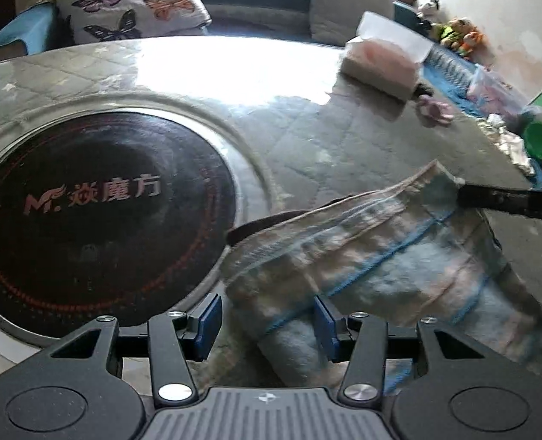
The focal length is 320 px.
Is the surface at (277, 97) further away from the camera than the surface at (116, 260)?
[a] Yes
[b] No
a
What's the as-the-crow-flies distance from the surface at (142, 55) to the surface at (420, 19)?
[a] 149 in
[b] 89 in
b
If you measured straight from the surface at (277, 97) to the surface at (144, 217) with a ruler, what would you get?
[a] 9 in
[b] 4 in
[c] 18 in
a
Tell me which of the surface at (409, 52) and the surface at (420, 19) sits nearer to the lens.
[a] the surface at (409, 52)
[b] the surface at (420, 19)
a
